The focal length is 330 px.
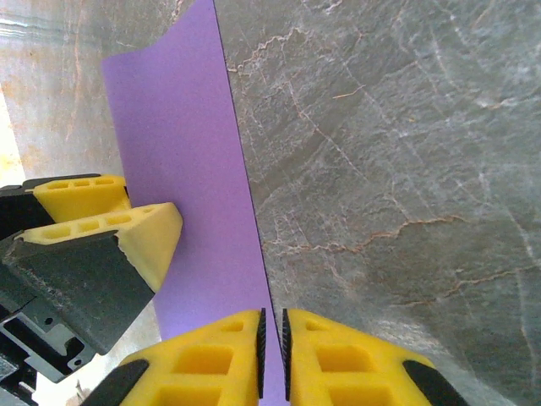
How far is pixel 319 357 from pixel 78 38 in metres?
0.279

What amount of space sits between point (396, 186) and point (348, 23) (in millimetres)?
45

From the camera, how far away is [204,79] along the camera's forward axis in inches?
5.48

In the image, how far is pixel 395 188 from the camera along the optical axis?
0.287 feet

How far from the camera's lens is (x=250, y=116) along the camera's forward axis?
0.123 m

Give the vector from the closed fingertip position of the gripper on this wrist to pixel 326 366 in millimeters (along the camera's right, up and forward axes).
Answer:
(11, -2, -20)

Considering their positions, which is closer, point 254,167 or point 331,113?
point 331,113

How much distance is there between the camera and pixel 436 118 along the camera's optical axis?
3.03 inches

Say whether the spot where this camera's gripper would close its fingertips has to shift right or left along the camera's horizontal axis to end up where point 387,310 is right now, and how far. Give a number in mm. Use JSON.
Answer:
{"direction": "right", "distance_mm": 33}

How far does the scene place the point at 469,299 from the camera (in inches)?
3.13

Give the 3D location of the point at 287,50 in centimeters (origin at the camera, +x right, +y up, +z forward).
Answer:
(0.4, 4.7, 10.4)

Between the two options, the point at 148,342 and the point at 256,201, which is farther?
the point at 148,342

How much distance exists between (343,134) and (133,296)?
113mm

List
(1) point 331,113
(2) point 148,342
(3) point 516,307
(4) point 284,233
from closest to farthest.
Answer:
1. (3) point 516,307
2. (1) point 331,113
3. (4) point 284,233
4. (2) point 148,342

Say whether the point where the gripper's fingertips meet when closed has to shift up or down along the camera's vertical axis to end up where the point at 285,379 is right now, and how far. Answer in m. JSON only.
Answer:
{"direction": "down", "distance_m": 0.038}

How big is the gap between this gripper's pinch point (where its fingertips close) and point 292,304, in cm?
3.5

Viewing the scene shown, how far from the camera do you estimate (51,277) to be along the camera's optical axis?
0.123 m

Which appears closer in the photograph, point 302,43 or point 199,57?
point 302,43

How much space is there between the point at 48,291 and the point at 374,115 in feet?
0.429

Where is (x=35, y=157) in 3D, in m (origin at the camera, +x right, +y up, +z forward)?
(-0.345, 0.062, 0.475)

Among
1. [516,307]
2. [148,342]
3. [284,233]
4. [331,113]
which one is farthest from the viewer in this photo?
[148,342]

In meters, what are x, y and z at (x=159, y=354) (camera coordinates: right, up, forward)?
(-0.023, -0.031, 0.066)

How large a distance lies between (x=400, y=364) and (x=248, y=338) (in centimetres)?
3.1

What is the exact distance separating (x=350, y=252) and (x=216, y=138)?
75 millimetres

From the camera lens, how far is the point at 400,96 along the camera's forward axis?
0.082 m

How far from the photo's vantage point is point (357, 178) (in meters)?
0.096

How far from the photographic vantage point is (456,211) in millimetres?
78
